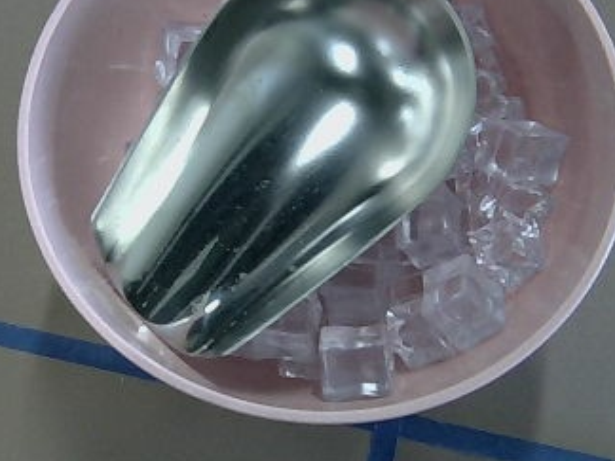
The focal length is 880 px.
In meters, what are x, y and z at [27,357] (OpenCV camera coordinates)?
(-0.116, 0.053, 0.357)

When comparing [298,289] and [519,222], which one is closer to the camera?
[298,289]

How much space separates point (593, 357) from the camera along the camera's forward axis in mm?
360

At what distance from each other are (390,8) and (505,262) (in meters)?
0.10

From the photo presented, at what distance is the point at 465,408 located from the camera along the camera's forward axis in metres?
0.35

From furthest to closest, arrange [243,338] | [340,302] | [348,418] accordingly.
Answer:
[340,302] > [243,338] > [348,418]

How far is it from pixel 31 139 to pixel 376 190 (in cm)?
11.7

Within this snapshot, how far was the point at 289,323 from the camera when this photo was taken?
0.30 metres

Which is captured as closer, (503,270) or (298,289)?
(298,289)

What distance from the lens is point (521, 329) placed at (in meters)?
0.28

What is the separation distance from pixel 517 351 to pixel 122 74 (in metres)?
0.18

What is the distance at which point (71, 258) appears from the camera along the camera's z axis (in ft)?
0.94

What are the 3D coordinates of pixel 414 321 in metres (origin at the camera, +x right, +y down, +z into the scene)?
(0.038, 0.033, 0.315)

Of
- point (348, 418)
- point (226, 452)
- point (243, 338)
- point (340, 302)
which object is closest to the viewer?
point (348, 418)

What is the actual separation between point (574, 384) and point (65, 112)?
224 millimetres

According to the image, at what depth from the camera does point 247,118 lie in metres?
0.30

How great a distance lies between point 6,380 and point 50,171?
0.10 meters

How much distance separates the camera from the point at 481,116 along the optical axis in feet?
1.08

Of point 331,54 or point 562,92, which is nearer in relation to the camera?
point 331,54

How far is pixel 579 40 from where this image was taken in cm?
31.3

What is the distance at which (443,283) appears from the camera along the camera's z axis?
0.32m

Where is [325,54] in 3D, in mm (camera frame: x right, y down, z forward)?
(6, -59, 296)

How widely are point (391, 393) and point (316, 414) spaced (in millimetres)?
49
